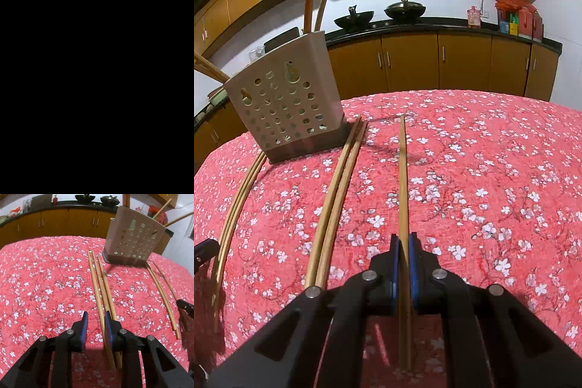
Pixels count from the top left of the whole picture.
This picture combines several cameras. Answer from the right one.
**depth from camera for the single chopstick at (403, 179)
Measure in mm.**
164 millimetres

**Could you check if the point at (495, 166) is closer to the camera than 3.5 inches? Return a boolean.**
False

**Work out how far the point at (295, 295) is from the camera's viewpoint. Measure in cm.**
11.3 centimetres

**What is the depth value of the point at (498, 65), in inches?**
37.2 inches

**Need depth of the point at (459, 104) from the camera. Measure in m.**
0.252 metres

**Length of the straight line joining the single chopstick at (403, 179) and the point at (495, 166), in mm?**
95 millimetres

